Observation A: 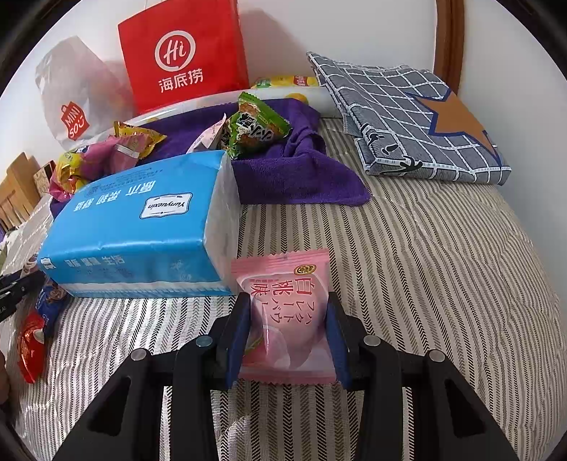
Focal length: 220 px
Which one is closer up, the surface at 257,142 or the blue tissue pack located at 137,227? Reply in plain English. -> In the comparison between the surface at 257,142 and the blue tissue pack located at 137,227, the closer to the camera is the blue tissue pack located at 137,227.
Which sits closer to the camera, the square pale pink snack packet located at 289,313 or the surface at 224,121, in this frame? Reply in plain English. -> Between the square pale pink snack packet located at 289,313 and the surface at 224,121, the one more in the foreground is the square pale pink snack packet located at 289,313.
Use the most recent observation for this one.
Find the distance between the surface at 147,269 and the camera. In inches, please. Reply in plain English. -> The surface at 147,269 is at a depth of 3.9 inches.
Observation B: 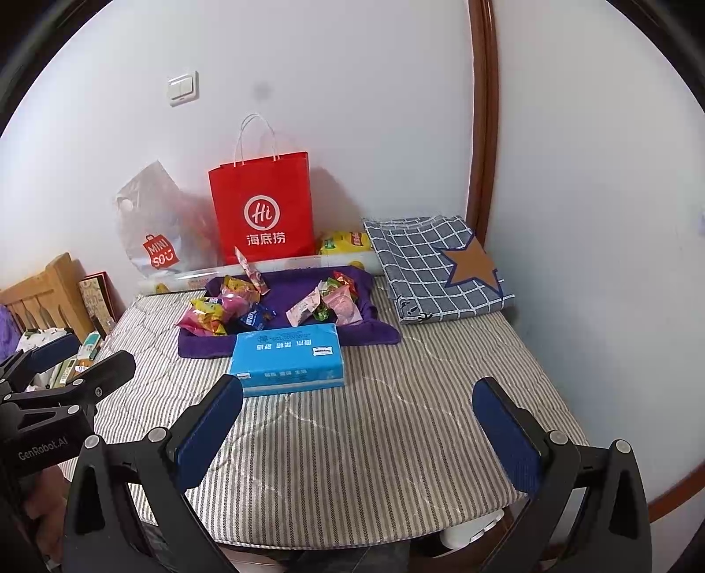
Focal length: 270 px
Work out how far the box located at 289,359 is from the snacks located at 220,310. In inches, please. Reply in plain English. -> Taking depth into account, the box located at 289,359 and the snacks located at 220,310 are 6.6 inches apart.
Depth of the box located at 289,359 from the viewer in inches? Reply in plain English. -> In camera coordinates, the box located at 289,359 has a depth of 13.7 inches.
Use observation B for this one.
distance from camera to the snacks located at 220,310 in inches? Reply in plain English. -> Seen from the camera, the snacks located at 220,310 lies at a depth of 16.4 inches.
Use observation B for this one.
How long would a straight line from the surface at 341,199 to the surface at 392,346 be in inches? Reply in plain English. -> From the surface at 341,199 to the surface at 392,346 it is 17.2 inches.
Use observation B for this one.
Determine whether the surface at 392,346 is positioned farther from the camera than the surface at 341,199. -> No.
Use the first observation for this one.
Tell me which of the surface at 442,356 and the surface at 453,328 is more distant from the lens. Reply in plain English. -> Looking at the surface at 442,356 and the surface at 453,328, the one further back is the surface at 453,328.
